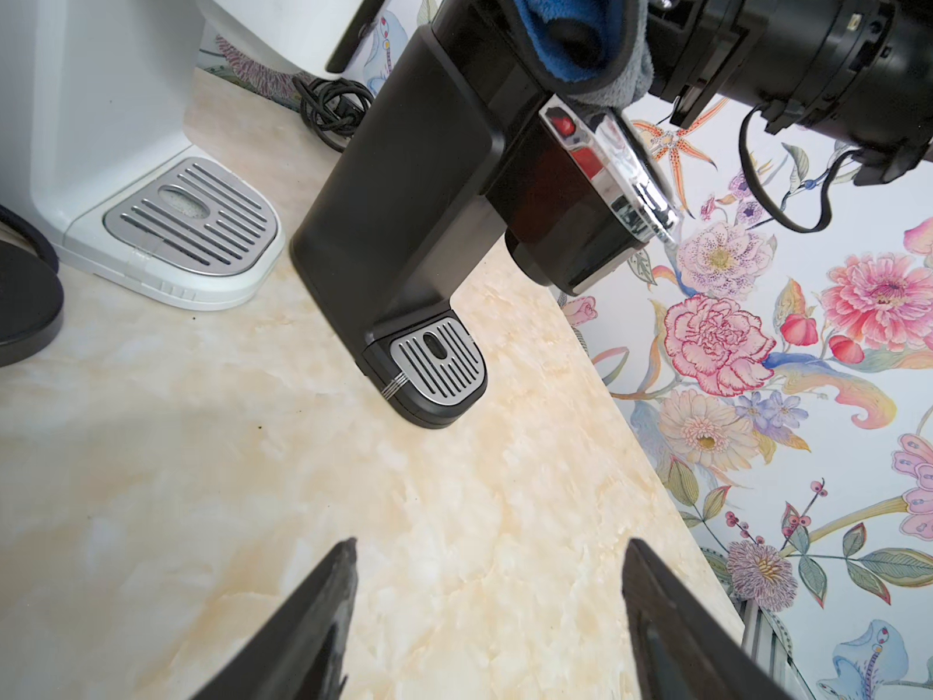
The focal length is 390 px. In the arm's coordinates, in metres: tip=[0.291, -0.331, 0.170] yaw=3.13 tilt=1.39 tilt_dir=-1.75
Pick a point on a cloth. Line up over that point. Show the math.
Cloth: pixel (635, 68)
Going straight down, the gripper lands at: (255, 681)
Gap right in the image ≈ 0.010 m
Gap up in the image ≈ 0.199 m
Image right, in the arm's axes = (cos(yaw), sin(yaw)) = (cos(3.13), sin(3.13)) = (-1.000, 0.012)
Image up, in the arm's axes = (-sin(yaw), cos(yaw)) = (-0.012, -1.000)
Move = gap right × image right + gap up × image up = 0.010 × (-1.000, 0.012) + 0.199 × (-0.012, -1.000) = (-0.012, -0.199) m
New position = tip + move = (0.291, -0.331) + (-0.012, -0.199) = (0.279, -0.530) m
Length of the move = √((-0.012)² + (-0.199)²) = 0.199 m
Lined up before moving (within 0.02 m)? 0.199 ≥ 0.02, so no
